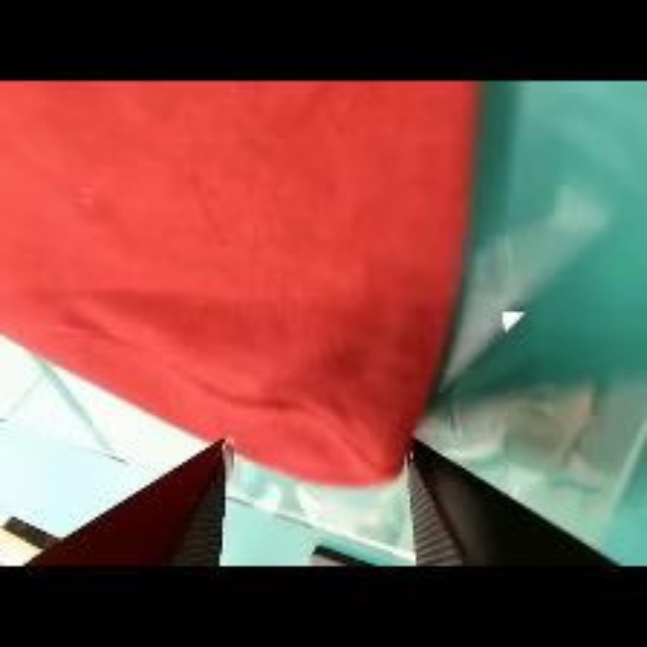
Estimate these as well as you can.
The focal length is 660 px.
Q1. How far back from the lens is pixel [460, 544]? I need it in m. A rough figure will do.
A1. 0.12 m.

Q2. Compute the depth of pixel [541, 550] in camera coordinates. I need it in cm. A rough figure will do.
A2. 11 cm.

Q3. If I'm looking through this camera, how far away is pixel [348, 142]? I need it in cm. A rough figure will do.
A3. 12 cm.

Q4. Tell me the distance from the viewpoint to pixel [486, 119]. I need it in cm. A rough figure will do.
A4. 11 cm.

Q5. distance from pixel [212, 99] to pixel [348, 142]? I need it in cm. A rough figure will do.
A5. 3 cm.

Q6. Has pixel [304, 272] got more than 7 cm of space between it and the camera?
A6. Yes.

